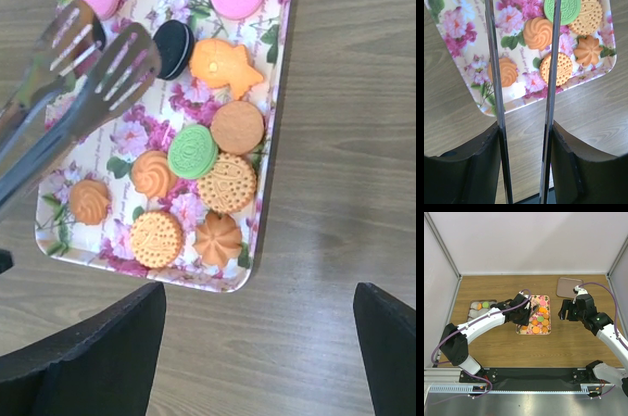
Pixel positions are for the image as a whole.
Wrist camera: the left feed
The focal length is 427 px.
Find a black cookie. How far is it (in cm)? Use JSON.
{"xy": [172, 40], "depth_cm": 33.1}
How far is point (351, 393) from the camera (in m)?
0.33
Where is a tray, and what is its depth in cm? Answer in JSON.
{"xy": [190, 211], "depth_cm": 35.4}
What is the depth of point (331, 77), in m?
0.32
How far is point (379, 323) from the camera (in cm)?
12.2
